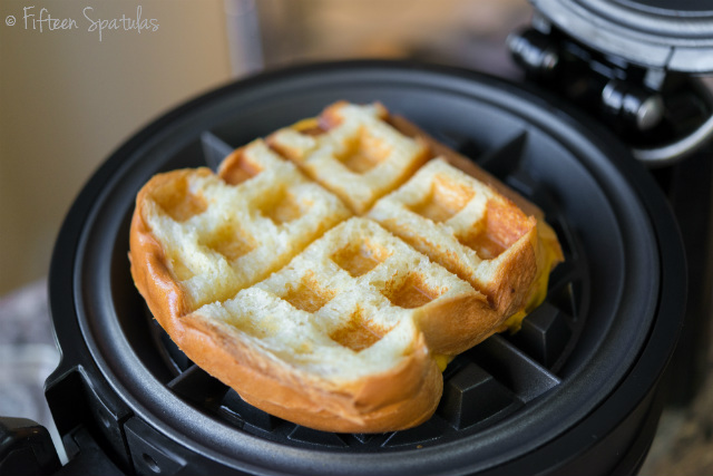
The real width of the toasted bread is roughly 142 mm.
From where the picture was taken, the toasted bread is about 388 mm away.
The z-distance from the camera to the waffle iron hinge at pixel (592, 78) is 457 mm.
